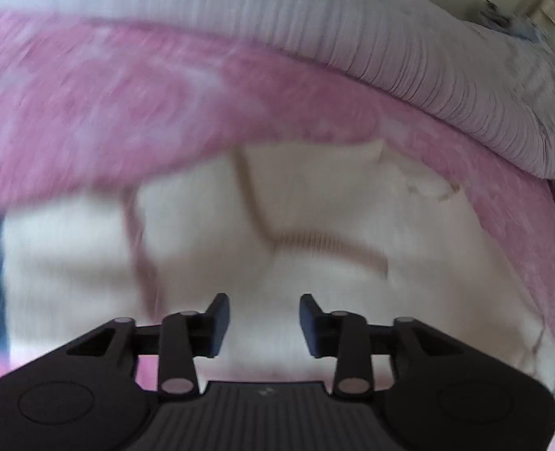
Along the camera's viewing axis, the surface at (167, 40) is 0.338 metres out.
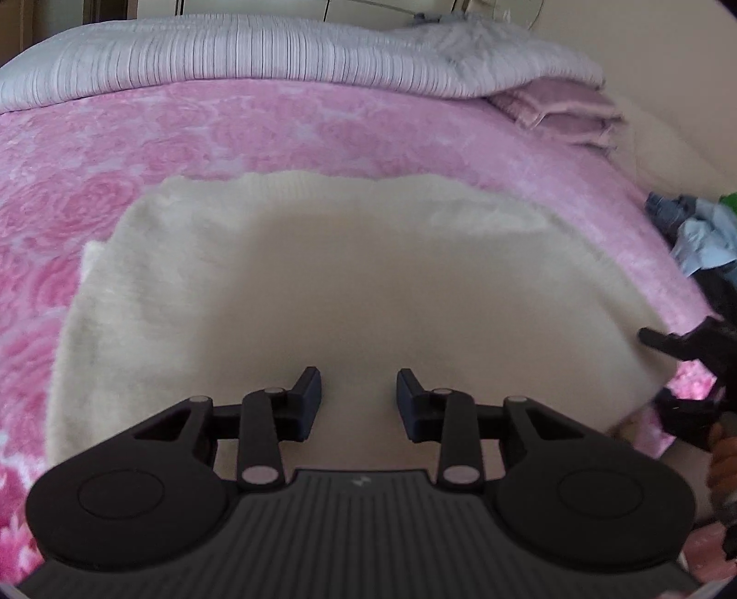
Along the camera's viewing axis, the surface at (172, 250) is 0.194 metres out.
